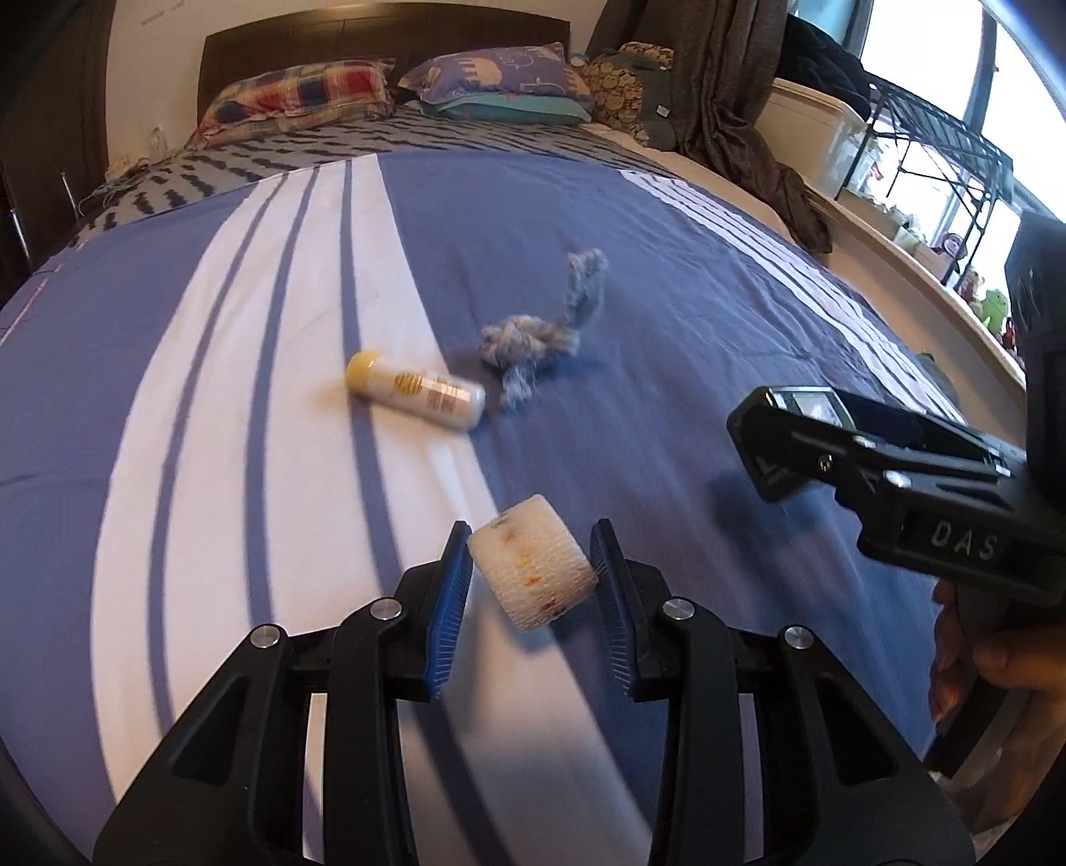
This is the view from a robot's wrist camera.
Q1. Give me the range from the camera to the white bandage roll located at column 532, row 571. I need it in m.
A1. 0.10 m

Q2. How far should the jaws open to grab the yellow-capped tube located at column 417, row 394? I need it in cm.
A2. 2 cm

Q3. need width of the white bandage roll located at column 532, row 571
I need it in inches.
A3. 1 in

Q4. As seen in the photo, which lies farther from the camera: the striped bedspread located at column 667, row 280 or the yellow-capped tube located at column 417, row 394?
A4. the striped bedspread

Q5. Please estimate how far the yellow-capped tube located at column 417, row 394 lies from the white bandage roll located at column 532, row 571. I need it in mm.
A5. 105 mm

